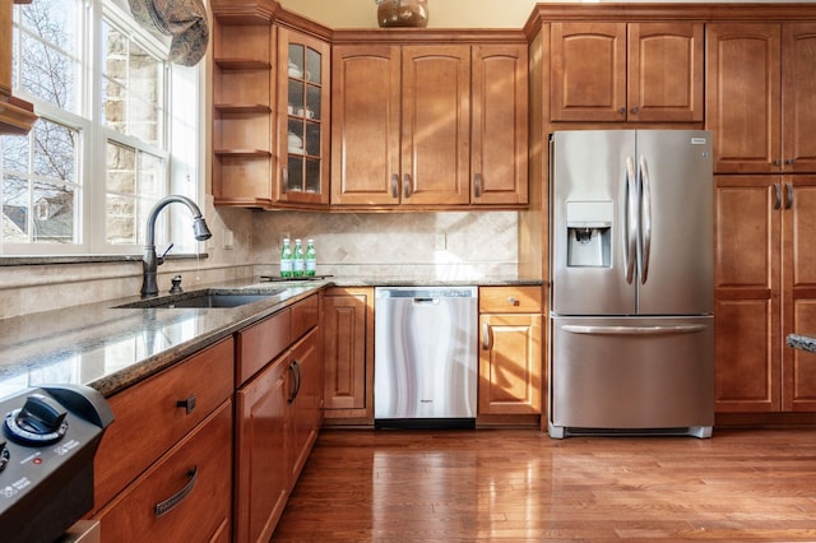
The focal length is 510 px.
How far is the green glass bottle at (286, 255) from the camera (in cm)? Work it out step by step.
Edge pixels: (286, 237), (286, 278)
Physical span ~ 25.8 cm
Span in pixels = 278 - 237 = 41 px
Depth = focal length * physical span / span in pixels = 510 * 25.8 / 41 = 320.9 cm
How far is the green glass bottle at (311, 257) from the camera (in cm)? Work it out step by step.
Edge pixels: (311, 238), (310, 277)
Physical span ~ 24.6 cm
Span in pixels = sqrt((311 - 310)**2 + (277 - 238)**2) = 39 px
Depth = focal length * physical span / span in pixels = 510 * 24.6 / 39 = 321.7 cm
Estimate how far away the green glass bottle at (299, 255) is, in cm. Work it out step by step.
Edge pixels: (298, 238), (298, 277)
Physical span ~ 24.8 cm
Span in pixels = 277 - 238 = 39 px
Depth = focal length * physical span / span in pixels = 510 * 24.8 / 39 = 324.3 cm
